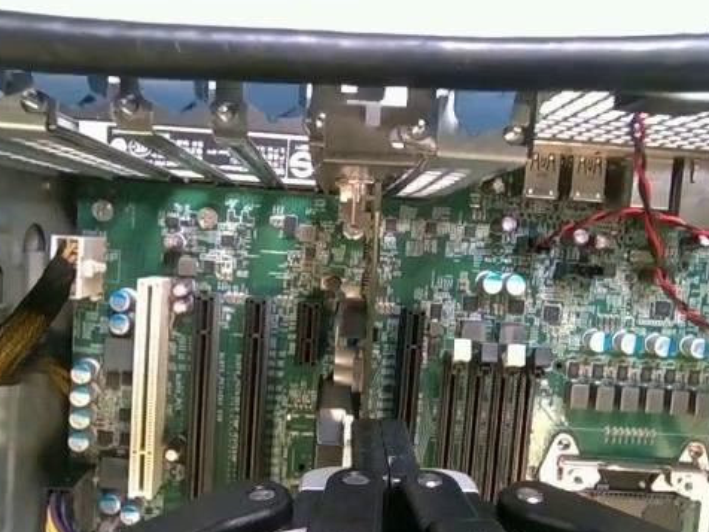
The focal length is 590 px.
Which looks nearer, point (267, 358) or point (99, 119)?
point (99, 119)

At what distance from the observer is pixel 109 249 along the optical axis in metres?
0.23

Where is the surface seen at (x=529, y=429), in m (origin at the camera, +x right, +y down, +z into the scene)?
(0.071, 0.067, 0.238)

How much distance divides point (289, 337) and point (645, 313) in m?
0.15

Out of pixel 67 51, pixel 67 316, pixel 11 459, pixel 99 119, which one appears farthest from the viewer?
pixel 67 316

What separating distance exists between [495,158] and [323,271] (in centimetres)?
12.0

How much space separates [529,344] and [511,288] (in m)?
0.03

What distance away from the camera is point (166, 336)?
0.23 metres

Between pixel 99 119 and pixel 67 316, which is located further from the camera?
pixel 67 316

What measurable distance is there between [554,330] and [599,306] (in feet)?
0.07

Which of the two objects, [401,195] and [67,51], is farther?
[401,195]

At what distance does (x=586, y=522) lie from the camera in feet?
0.32

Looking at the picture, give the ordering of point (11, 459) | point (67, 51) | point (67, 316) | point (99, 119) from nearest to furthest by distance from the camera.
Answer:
point (67, 51) → point (99, 119) → point (11, 459) → point (67, 316)

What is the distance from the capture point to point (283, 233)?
9.24 inches

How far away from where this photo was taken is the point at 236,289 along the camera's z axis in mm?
235

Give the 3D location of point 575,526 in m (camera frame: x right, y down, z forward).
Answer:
(0.036, 0.043, 0.096)

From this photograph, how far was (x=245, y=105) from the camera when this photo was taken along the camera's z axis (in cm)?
12.1

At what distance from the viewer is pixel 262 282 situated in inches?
9.28

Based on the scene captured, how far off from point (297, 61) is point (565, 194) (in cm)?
17.2

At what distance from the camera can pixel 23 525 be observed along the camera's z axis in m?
0.21

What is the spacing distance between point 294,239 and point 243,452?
0.09 meters

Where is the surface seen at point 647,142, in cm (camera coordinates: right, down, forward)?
(9.6, -4.0, 19.5)

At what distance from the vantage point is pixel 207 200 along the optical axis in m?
0.23
